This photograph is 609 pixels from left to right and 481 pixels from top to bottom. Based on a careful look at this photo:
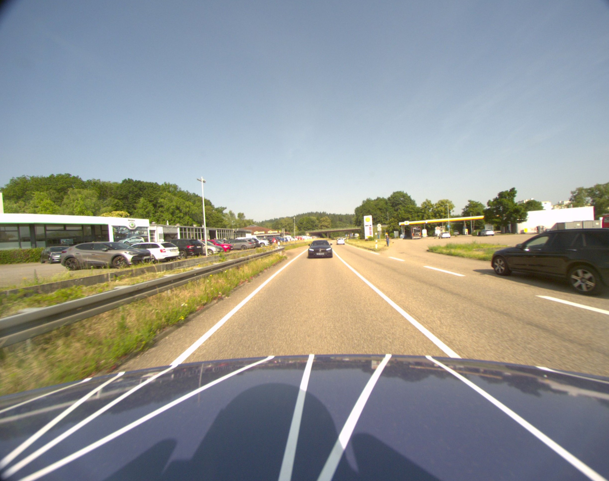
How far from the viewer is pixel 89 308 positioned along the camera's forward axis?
3299mm

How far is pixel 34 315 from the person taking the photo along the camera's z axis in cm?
337

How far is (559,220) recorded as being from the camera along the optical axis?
146ft

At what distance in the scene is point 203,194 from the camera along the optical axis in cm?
1779

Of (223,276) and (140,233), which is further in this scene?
(140,233)

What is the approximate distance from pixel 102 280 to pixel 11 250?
72.6ft

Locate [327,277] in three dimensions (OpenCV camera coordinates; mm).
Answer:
(1010, 1577, 9606)

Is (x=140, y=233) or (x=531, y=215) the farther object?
(x=531, y=215)

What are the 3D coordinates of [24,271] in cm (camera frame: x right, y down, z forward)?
(-1777, 199, 1513)

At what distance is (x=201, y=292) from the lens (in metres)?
6.14

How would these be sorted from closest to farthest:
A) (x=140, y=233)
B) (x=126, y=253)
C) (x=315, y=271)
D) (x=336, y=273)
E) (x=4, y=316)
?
1. (x=4, y=316)
2. (x=336, y=273)
3. (x=315, y=271)
4. (x=126, y=253)
5. (x=140, y=233)

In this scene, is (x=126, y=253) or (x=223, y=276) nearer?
(x=223, y=276)

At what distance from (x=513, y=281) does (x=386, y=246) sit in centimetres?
2483

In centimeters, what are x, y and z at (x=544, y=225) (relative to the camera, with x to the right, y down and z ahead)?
(5040, -311, 4572)

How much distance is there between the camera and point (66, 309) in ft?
11.7

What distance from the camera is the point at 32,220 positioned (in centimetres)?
2343

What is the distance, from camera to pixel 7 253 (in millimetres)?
21470

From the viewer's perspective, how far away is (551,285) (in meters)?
7.10

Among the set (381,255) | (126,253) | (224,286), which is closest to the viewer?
(224,286)

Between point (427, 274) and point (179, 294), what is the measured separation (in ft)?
30.3

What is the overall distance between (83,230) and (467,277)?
38150mm

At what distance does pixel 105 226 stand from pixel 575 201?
127m

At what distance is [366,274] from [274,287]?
4.43 metres
